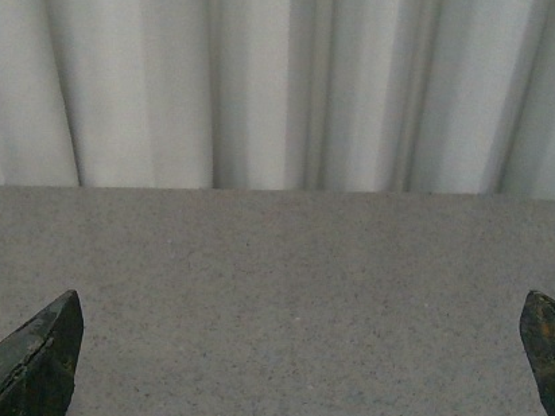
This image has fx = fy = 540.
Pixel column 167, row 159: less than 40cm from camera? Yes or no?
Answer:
No
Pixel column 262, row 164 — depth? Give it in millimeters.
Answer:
Approx. 686mm
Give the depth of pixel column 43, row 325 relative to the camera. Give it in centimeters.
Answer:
Approx. 8.5cm
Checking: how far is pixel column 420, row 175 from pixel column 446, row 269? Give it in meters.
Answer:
Approx. 0.208m
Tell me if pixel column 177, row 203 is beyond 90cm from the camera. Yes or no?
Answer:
No
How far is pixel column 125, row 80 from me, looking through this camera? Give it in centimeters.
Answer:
Approx. 61.3cm
